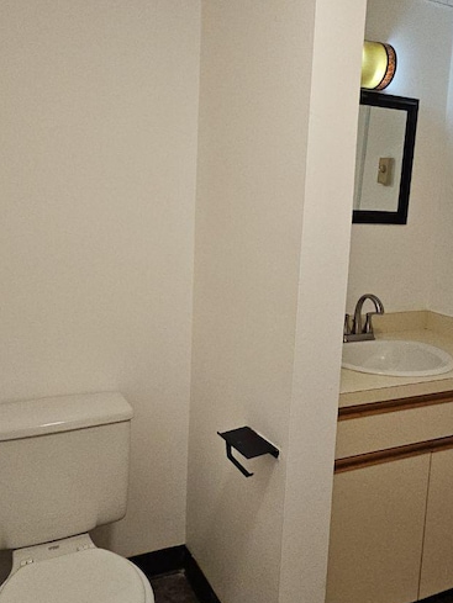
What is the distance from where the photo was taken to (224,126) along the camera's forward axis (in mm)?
1824

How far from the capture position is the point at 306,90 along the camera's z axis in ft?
4.52

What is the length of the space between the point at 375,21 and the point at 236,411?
1.59 m

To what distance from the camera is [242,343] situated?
5.82 feet

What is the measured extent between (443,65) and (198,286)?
4.69ft

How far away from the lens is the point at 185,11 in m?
1.93

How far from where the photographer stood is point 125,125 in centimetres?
192

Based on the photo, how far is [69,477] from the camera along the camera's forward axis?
1814mm

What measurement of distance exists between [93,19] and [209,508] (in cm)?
169

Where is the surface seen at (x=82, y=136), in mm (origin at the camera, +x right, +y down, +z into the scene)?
(-464, -537, 1871)

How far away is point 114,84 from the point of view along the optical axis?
188 cm

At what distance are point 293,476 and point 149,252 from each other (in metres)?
0.92

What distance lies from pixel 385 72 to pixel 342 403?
50.0 inches

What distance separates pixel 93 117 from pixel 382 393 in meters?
1.27

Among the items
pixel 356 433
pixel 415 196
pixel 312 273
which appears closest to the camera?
pixel 312 273

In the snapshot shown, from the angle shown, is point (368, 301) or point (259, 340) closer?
point (259, 340)

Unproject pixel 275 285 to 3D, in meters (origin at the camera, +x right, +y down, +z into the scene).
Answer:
(0.14, -0.05, 1.56)

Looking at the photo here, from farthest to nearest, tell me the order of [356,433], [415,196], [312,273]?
[415,196]
[356,433]
[312,273]

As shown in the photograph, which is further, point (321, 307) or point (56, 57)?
point (56, 57)

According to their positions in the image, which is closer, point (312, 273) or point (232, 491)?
point (312, 273)

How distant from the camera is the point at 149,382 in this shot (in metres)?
2.13

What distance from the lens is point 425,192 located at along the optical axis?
243 centimetres

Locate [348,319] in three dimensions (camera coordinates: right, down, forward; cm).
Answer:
(50, 7, 232)
